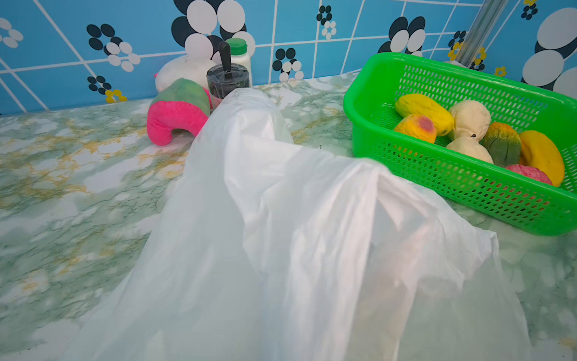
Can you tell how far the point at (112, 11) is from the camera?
About 40.6cm.

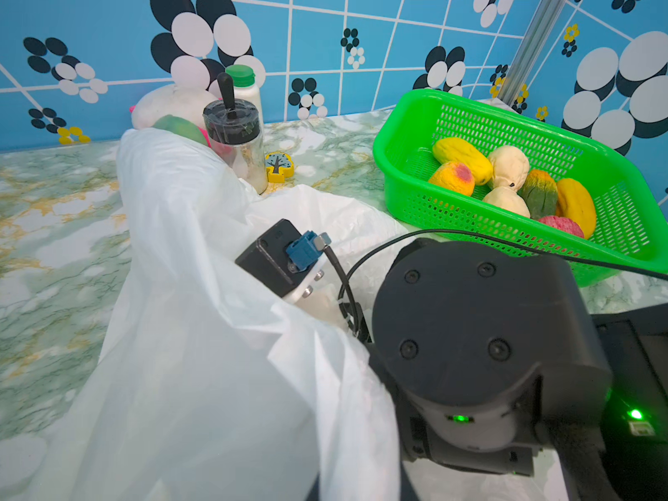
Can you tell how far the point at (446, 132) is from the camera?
About 50.0cm.

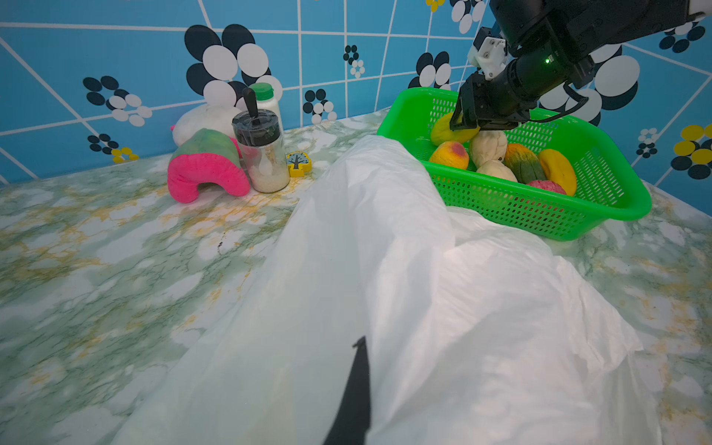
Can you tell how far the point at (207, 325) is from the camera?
About 27.8cm.

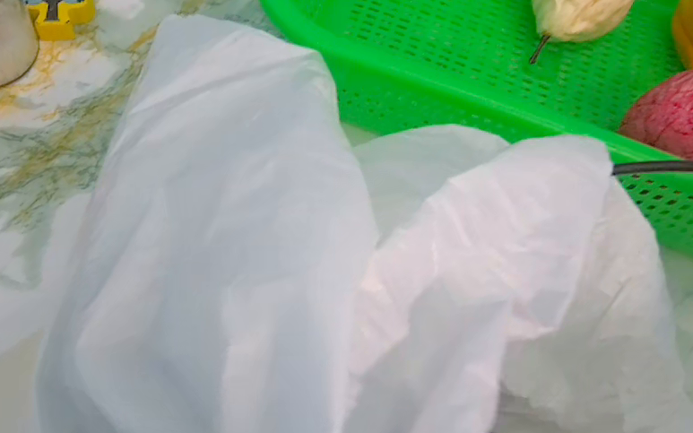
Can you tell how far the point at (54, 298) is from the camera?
About 32.3cm.

